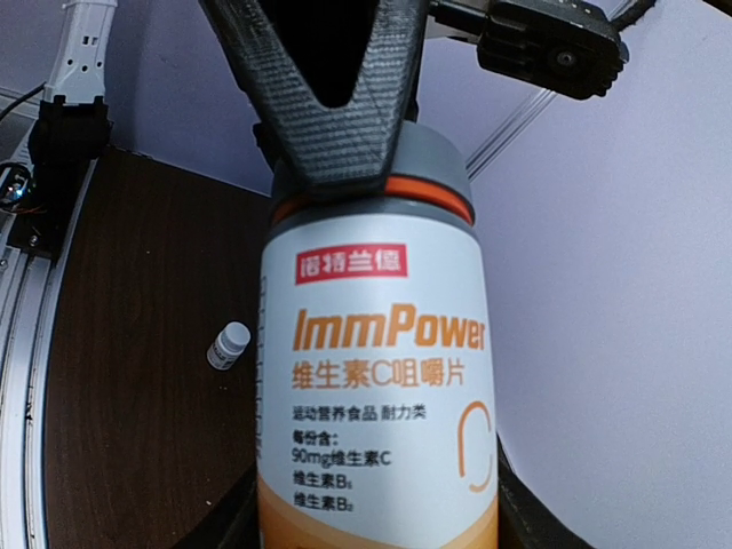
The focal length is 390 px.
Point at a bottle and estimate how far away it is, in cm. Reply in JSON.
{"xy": [230, 343], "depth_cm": 38.3}
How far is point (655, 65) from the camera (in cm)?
57.1
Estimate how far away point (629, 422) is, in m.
0.523
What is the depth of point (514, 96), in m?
0.760
